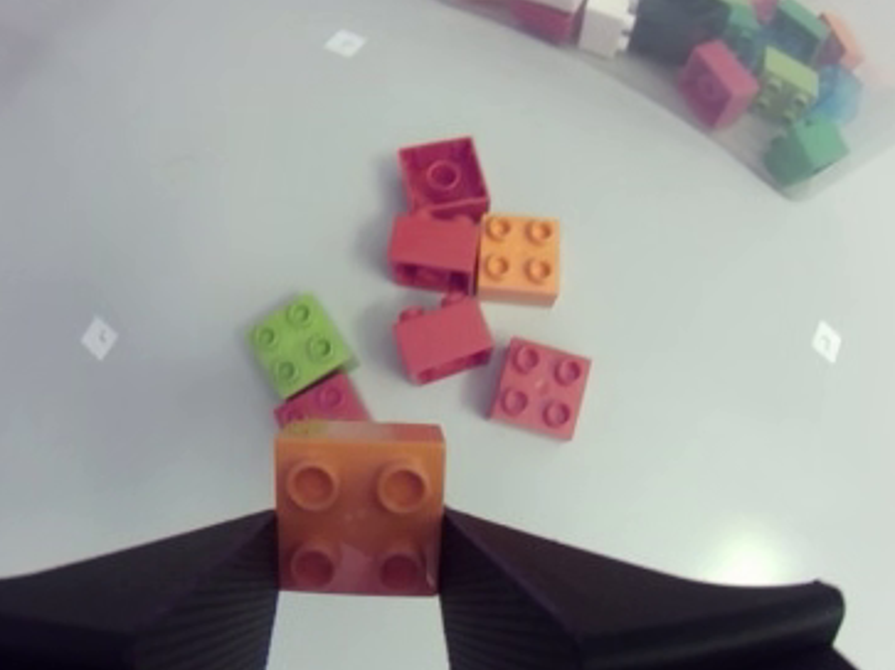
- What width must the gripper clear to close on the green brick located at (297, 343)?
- Best guess: 1.2 in.
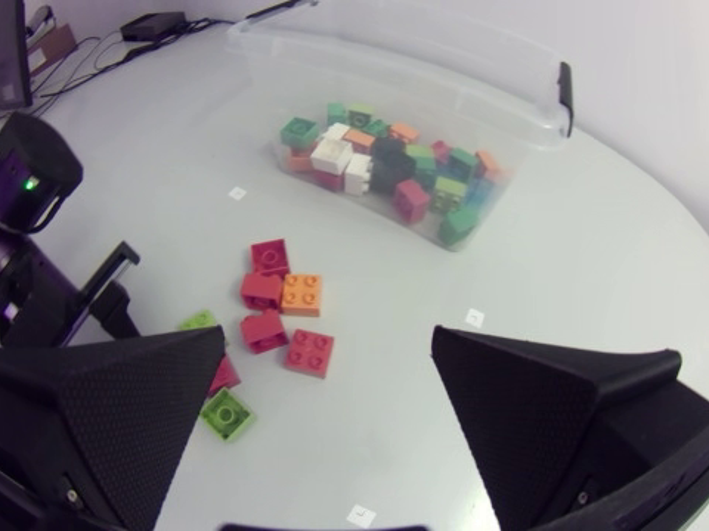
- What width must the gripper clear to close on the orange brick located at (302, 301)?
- Best guess: 1.3 in.
